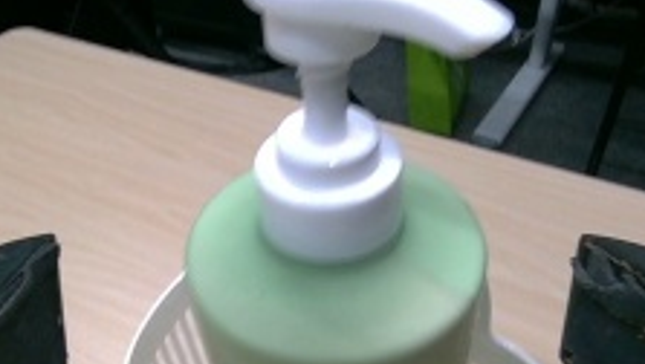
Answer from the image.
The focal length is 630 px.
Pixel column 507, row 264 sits 409 mm from the camera.
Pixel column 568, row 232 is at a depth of 427 mm.
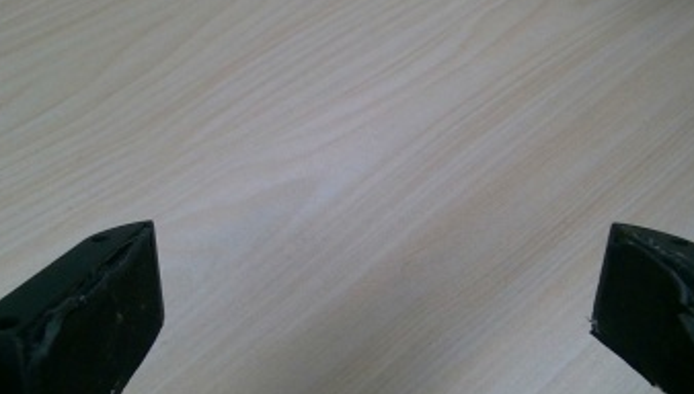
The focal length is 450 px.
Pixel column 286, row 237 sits 203 mm from the camera.
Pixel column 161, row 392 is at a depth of 172 mm.
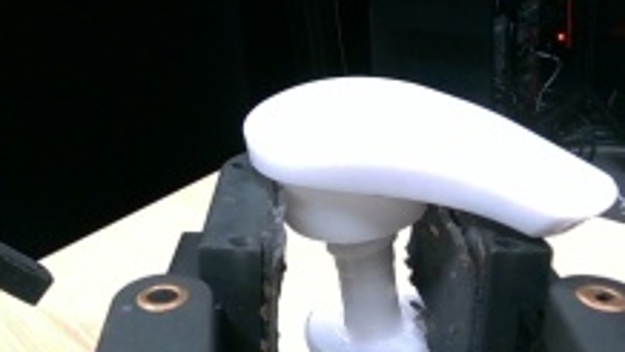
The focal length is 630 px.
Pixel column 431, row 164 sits 86 mm from the camera.
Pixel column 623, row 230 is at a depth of 527 mm.
